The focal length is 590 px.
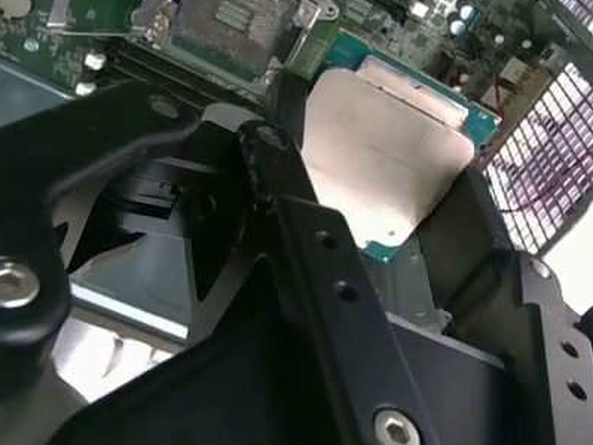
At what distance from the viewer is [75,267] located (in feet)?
0.334

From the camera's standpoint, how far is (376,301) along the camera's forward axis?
83 millimetres

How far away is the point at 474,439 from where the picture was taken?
0.260 ft

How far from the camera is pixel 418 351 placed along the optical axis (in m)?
0.089

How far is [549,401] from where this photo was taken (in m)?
0.082

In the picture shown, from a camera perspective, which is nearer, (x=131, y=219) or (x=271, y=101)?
(x=131, y=219)

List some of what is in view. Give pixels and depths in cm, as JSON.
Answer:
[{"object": "motherboard socket", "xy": [235, 8], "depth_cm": 32.5}, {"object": "cpu", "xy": [382, 158], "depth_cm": 14.7}]

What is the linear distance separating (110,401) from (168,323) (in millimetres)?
206

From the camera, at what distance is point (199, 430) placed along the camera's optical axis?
0.065m

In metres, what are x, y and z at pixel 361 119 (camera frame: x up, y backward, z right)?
(0.025, -0.141, 0.016)

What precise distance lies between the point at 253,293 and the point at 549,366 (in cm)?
4.7

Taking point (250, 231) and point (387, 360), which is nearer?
point (387, 360)

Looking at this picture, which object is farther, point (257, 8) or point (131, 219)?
point (257, 8)

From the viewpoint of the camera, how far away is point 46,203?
0.254ft

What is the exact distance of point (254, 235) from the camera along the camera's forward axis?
0.098 meters

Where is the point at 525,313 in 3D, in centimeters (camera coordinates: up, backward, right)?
(-1.6, -10.4, 4.1)

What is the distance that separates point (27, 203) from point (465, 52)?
30.2cm

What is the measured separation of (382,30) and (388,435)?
0.296 m
